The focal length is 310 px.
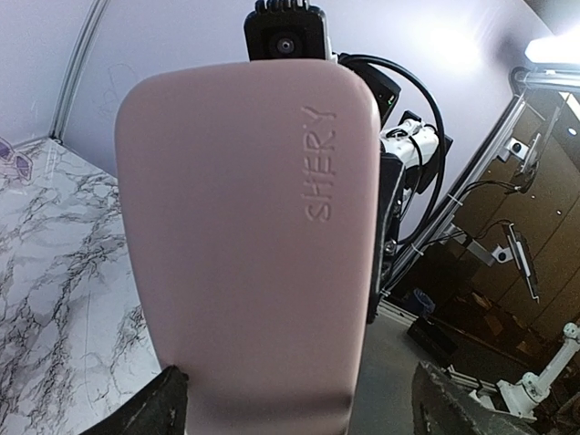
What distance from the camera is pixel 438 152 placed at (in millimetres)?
436

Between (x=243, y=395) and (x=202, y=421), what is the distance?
28 millimetres

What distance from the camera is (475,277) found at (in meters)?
2.908

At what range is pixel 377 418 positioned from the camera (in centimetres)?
45.8

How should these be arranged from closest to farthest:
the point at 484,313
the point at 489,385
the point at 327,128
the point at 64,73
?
the point at 327,128, the point at 64,73, the point at 489,385, the point at 484,313

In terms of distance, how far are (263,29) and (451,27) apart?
68.3cm

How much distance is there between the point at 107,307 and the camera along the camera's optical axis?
1.259 feet

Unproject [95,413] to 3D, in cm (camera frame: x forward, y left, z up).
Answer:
(25.2, 22.2, -22.0)

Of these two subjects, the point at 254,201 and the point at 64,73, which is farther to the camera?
the point at 64,73

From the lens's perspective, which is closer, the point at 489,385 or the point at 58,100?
the point at 58,100

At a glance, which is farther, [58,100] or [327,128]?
[58,100]

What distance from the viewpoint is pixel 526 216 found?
2.627 m

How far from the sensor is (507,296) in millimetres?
2967

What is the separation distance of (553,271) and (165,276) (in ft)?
13.791

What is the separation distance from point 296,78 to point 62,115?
0.906m

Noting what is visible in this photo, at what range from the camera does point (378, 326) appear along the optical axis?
2.389ft

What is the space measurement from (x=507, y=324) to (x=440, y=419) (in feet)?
14.028

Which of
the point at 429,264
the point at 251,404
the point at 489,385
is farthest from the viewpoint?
the point at 429,264

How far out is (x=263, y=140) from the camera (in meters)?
0.066

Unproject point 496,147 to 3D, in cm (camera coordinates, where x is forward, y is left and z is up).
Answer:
(63.9, -51.5, 17.8)

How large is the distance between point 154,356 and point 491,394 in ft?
3.005

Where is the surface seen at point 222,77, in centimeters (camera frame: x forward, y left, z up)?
(6.3, 1.5, 3.1)

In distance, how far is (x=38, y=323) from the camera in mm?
293
